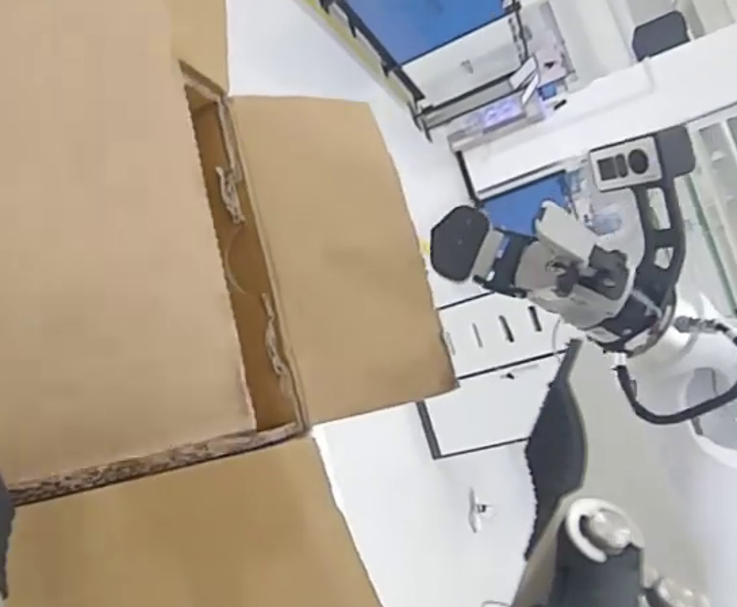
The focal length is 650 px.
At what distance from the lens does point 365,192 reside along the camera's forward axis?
0.479 metres

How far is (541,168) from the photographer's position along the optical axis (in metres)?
6.217

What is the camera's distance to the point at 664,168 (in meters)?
0.473

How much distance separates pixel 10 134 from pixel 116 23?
0.042 metres

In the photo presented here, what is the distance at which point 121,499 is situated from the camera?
0.756 feet

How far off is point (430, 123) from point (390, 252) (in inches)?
231.64

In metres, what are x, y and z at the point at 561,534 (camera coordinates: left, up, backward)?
(-0.025, -0.030, -0.088)

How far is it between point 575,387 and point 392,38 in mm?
5111

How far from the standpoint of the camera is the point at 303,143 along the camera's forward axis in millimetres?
458

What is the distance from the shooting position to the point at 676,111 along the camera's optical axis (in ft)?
17.059

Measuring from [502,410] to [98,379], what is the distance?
3147mm

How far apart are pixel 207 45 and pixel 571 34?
6487 mm

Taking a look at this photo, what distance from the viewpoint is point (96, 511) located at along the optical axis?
0.712 feet

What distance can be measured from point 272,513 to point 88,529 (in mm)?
123

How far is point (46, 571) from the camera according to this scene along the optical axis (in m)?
0.190

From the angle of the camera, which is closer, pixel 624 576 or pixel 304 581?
pixel 624 576

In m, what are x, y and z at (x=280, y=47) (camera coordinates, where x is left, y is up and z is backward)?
(0.433, 1.280, -3.219)

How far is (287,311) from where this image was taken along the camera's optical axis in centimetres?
41.2

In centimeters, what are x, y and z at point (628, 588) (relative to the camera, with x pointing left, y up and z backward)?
(-3.1, -3.5, -8.3)
